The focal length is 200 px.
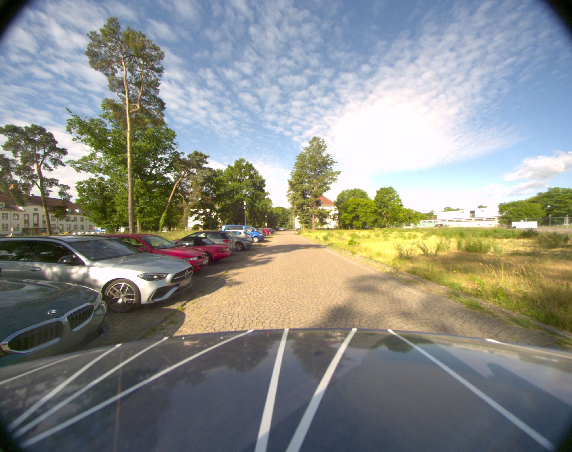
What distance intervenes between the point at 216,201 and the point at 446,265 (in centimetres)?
6477

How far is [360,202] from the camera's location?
64620 millimetres

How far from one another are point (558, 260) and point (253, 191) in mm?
71417

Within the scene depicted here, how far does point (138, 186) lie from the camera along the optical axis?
38.4 meters

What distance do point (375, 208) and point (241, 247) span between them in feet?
163

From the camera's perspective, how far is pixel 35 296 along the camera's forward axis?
104 inches

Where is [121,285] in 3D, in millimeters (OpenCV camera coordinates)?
(-3065, 1064, 3725)

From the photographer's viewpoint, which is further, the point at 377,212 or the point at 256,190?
the point at 256,190

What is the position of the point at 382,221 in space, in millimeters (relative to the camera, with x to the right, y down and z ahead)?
(24243, -1856, 51326)

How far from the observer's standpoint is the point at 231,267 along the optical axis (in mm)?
8911

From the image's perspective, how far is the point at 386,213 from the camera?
53.0 m

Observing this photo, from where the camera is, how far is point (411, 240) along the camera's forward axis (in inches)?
786

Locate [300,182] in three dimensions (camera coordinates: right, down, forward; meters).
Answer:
(4.17, -14.05, 62.01)

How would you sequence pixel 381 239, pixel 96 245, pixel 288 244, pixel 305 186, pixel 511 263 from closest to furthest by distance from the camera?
pixel 96 245 < pixel 511 263 < pixel 288 244 < pixel 381 239 < pixel 305 186

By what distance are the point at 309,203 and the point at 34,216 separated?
346 feet

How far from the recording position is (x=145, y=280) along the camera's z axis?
3899 mm

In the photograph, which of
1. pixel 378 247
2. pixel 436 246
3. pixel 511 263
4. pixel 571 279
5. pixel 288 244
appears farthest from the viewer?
pixel 288 244

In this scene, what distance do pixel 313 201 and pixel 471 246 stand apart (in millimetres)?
50758

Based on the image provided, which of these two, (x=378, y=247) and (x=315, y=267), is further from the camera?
(x=378, y=247)

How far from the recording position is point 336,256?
1164cm

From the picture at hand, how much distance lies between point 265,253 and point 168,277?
30.7ft

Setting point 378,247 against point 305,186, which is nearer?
point 378,247

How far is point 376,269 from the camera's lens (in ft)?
26.5
